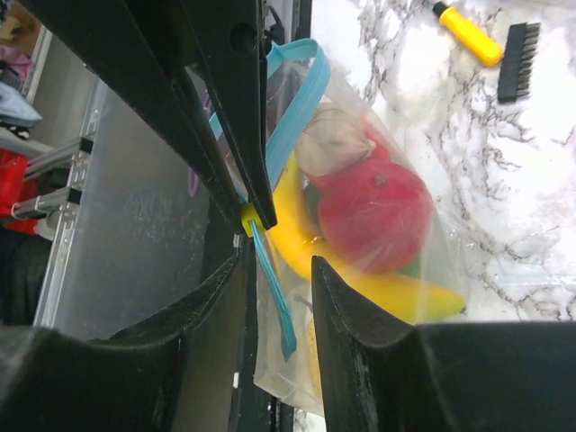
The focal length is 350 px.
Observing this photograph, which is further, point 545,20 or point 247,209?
point 545,20

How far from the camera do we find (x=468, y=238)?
0.308 m

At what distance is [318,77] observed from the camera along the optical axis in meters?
0.199

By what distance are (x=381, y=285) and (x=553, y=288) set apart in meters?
0.153

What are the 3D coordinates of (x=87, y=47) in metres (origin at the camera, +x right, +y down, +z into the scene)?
(-0.050, -0.042, 0.087)

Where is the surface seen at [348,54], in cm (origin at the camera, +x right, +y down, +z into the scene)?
(7.3, -20.3, 43.7)

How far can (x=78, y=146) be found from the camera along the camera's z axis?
0.758 meters

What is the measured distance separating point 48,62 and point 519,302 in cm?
239.2

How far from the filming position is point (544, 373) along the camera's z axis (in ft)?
0.101

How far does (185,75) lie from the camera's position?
0.350ft

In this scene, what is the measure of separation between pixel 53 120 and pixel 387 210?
7.300ft

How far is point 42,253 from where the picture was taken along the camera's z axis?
3.456 feet

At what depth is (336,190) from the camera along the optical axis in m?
0.218

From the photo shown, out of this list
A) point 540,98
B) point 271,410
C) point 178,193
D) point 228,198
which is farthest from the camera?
point 178,193

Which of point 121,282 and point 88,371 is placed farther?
point 121,282

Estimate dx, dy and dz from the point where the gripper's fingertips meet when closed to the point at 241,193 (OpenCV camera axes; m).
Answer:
(-0.014, -0.030, -0.003)

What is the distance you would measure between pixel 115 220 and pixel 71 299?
16.9cm

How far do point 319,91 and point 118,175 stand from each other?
22.90 inches

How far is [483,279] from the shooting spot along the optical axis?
29.3 cm

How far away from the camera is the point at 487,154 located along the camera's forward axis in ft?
1.040

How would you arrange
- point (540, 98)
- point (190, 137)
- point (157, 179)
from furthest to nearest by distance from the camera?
1. point (157, 179)
2. point (540, 98)
3. point (190, 137)

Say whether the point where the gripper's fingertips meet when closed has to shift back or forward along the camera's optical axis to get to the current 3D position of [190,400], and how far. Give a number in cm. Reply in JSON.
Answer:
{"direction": "back", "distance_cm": 7.7}

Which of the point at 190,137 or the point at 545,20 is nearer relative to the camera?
the point at 190,137

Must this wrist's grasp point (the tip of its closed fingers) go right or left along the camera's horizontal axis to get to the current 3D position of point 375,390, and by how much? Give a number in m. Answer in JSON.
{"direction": "right", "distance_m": 0.019}

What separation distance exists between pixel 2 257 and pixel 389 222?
4.016 feet

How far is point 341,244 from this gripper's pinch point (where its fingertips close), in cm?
7.8

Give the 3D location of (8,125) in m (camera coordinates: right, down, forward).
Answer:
(-1.373, -0.450, 1.700)
